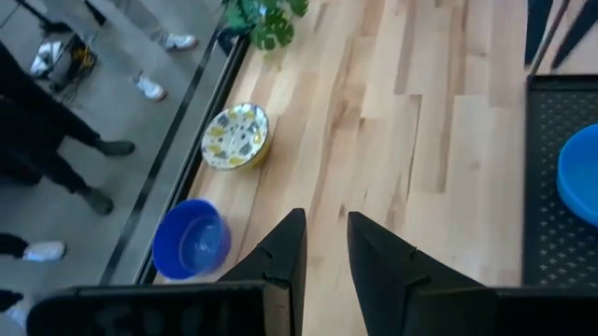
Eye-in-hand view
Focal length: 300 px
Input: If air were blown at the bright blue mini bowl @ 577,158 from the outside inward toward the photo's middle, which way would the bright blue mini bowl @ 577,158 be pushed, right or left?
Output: left
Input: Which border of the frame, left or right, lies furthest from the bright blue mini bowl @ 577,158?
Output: left
